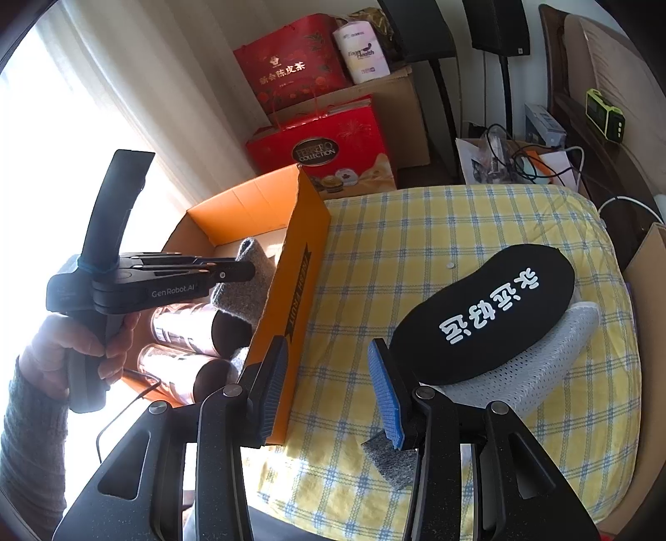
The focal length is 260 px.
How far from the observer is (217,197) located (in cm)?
34.6

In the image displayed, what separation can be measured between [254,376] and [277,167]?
1.999 ft

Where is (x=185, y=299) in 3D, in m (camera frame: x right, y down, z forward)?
(-0.089, 0.014, 0.143)

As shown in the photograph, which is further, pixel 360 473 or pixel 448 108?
pixel 448 108

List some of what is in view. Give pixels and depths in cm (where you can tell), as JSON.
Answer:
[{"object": "grey sock", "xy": [250, 291], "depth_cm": 23.0}, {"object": "yellow checked cloth", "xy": [417, 233], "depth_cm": 28.3}, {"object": "cans", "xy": [182, 324], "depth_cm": 25.9}, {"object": "green clock", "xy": [604, 114]}, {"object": "tissue roll", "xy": [361, 54]}, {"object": "black eye mask", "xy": [487, 321], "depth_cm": 16.4}]

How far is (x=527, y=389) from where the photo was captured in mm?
111

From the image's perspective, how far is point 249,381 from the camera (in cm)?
8.7

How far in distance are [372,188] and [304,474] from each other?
0.603 m

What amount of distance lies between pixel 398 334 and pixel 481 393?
0.089m

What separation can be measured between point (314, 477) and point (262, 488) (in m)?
0.058

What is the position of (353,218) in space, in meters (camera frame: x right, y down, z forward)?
(0.035, -0.078, 0.337)

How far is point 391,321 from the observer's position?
0.237m

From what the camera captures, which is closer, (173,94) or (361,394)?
(361,394)

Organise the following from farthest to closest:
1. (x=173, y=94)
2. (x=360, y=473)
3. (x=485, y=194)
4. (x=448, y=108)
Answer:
(x=448, y=108) > (x=173, y=94) > (x=485, y=194) > (x=360, y=473)

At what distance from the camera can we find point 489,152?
460mm

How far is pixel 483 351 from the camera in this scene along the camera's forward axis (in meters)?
0.152

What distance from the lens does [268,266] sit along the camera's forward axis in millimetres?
246

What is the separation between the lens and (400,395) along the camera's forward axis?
76 mm
